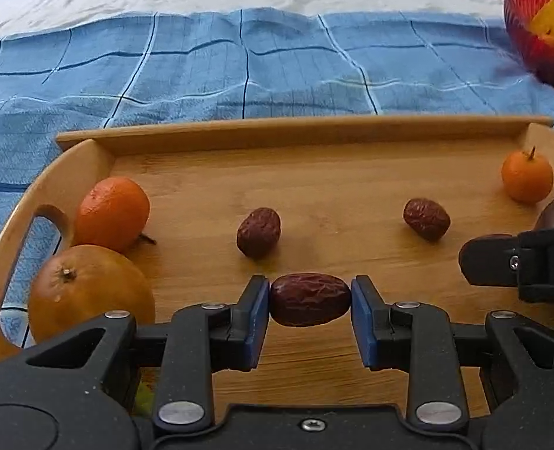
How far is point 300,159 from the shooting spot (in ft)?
0.922

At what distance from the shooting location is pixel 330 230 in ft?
0.772

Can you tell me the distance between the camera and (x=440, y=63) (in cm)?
42.2

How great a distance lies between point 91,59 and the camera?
0.416 m

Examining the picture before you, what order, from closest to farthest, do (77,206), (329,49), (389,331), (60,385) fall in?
1. (60,385)
2. (389,331)
3. (77,206)
4. (329,49)

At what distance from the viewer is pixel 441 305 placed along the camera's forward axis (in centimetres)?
19.8

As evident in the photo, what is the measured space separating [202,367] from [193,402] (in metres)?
0.011

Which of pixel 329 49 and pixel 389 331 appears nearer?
pixel 389 331

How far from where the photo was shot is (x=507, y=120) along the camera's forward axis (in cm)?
29.8

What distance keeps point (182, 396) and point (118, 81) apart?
1.184 ft

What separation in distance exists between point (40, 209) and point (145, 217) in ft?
0.195

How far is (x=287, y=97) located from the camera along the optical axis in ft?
1.102

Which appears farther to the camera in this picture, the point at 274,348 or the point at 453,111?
the point at 453,111

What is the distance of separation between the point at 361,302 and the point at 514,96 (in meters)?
0.349

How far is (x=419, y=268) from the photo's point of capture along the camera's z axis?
215 mm

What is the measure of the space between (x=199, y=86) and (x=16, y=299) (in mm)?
244

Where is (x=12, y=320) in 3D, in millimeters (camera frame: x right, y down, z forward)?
(-122, 47, 173)

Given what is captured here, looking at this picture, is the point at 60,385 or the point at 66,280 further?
the point at 66,280

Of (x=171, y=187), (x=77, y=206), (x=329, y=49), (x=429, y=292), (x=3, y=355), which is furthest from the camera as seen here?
(x=329, y=49)

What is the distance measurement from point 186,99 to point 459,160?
21.7 cm

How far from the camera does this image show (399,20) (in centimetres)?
49.6

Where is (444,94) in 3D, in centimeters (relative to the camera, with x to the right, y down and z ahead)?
(15.3, -11.8, 36.8)

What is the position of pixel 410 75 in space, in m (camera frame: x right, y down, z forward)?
(0.129, -0.145, 0.395)
